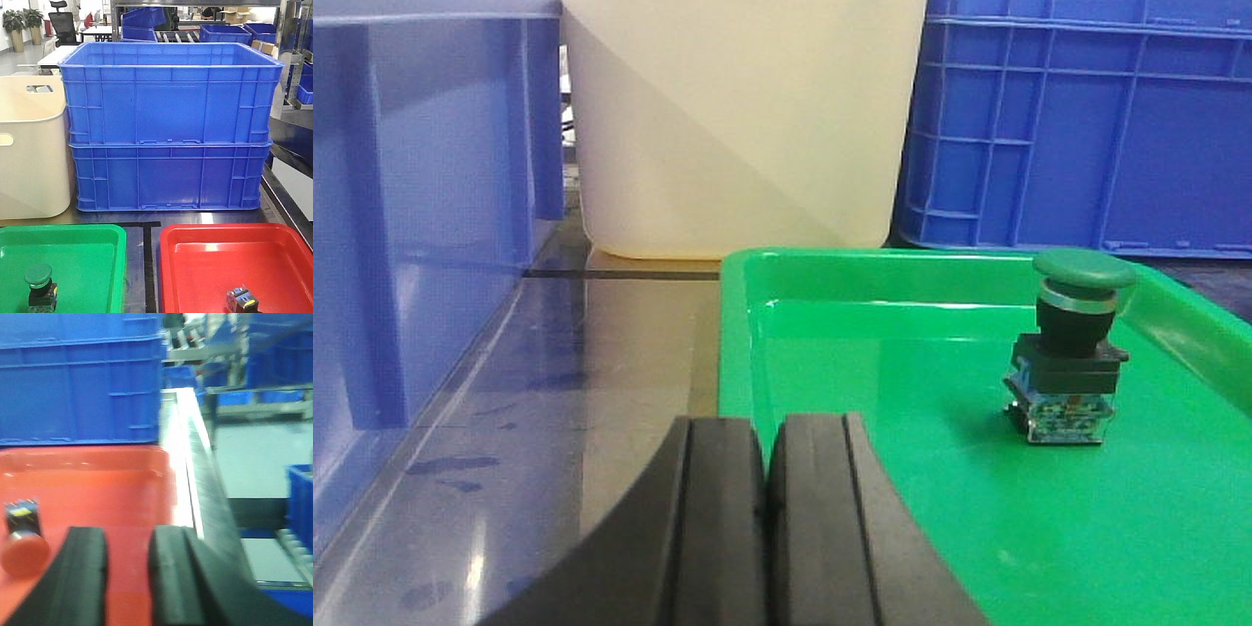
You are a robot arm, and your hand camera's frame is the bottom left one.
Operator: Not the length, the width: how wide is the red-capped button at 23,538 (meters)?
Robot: Probably around 0.031 m.
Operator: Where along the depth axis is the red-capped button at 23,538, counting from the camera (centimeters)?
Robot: That's 25.9 cm.
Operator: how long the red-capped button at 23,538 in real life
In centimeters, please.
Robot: That's around 6.8 cm.
